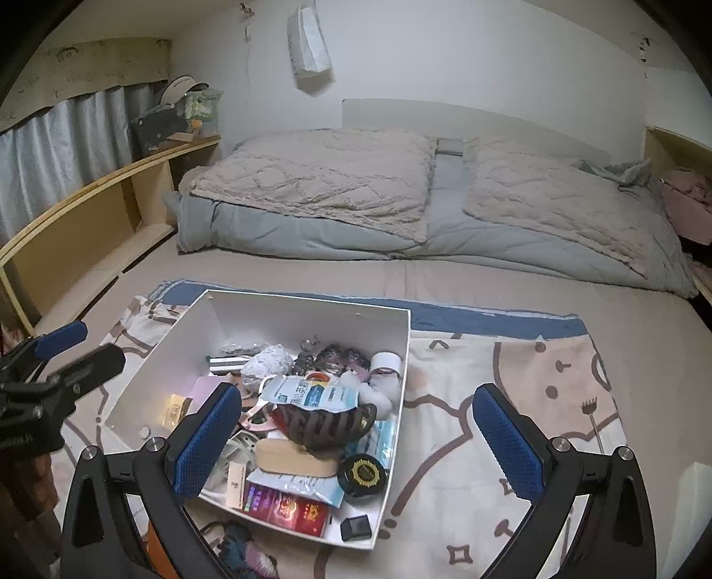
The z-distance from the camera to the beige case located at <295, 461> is 23.4 centimeters.
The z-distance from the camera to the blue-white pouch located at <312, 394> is 27.8 centimeters.
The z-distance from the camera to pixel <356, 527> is 20.8 centimeters.
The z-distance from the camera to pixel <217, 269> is 65.0 centimeters.
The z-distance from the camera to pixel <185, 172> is 100.4 centimeters.
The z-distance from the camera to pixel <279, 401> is 25.5 centimeters.
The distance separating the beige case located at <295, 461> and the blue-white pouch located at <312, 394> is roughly 7.4 centimeters.
